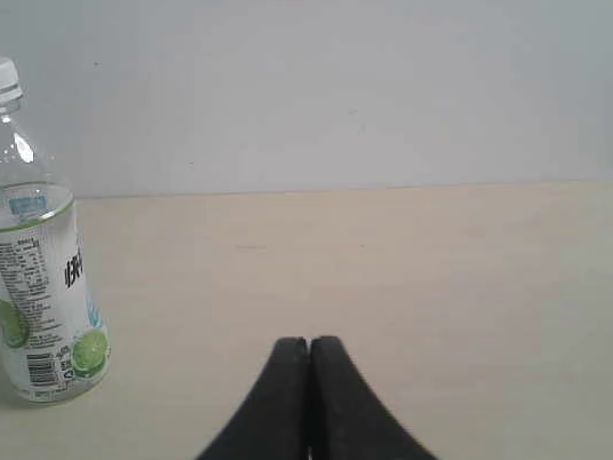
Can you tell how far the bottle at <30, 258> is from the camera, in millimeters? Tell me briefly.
Looks like 330 mm.

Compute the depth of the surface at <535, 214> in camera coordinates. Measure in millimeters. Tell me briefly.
603 mm.

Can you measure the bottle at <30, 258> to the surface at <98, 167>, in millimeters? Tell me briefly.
~368 mm

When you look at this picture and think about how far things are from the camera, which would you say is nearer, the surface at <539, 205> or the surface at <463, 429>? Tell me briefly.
Looks like the surface at <463, 429>.

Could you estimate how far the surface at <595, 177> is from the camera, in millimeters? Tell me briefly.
The surface at <595, 177> sits about 687 mm away.

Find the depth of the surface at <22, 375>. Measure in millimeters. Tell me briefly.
About 362 mm from the camera.

